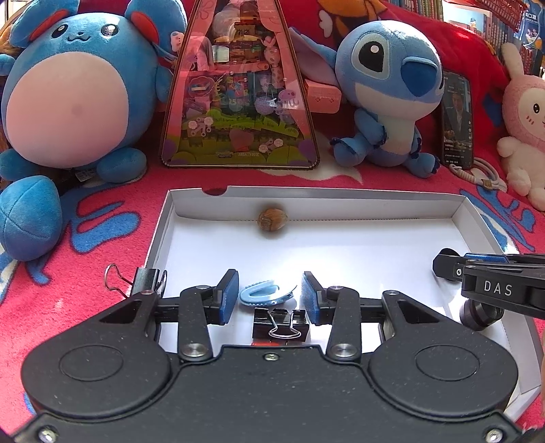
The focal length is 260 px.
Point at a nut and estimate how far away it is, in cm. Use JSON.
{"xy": [273, 220], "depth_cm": 20.1}
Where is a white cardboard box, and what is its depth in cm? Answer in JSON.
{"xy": [341, 201], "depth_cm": 21.1}
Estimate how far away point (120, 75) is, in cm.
18.0
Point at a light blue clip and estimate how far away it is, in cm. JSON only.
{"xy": [264, 295], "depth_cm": 15.5}
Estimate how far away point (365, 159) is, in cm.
30.6
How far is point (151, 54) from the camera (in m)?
0.20
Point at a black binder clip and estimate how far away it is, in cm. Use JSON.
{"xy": [281, 324], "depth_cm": 13.7}
